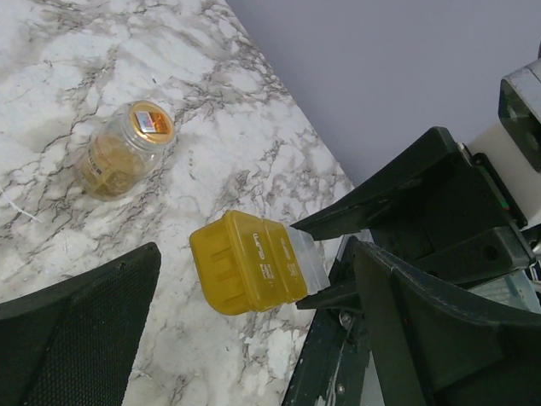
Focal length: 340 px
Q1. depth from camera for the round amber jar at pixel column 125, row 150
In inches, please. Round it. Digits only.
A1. 10

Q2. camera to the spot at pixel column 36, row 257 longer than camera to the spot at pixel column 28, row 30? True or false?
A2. false

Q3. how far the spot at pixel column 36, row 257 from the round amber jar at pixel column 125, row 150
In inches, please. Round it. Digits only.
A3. 4

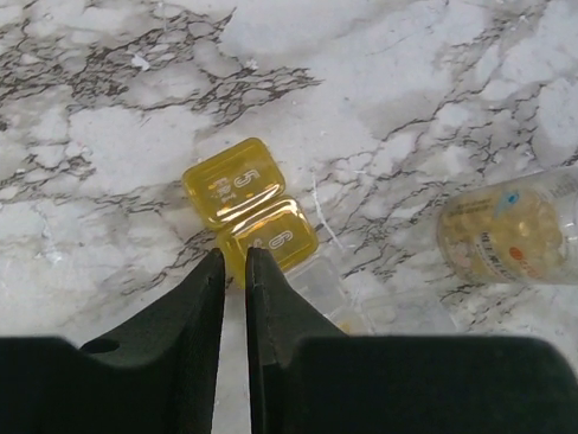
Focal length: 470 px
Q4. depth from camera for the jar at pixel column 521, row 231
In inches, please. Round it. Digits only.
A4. 8

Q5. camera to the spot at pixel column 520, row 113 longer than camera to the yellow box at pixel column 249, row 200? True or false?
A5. true

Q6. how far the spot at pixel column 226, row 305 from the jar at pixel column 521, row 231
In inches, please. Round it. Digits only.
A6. 5

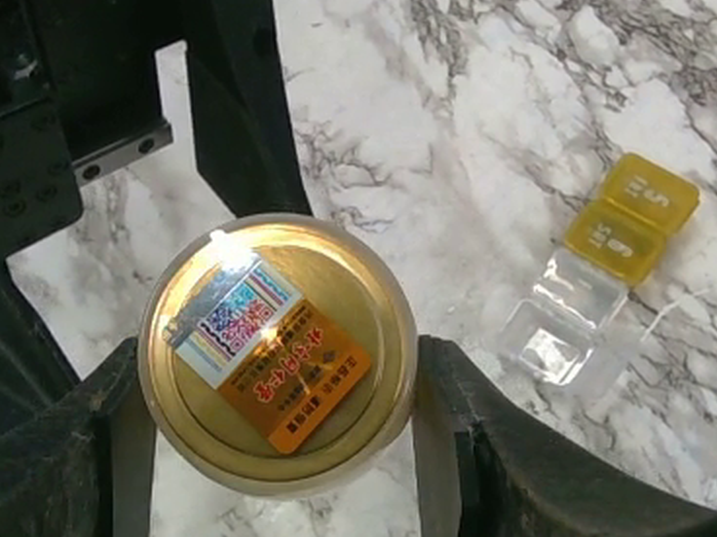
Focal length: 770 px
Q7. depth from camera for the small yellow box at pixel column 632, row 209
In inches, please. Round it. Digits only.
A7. 14

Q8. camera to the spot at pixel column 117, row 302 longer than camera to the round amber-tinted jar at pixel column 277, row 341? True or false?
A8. true

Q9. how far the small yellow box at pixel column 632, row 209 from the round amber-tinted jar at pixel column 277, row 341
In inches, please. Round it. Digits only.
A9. 12

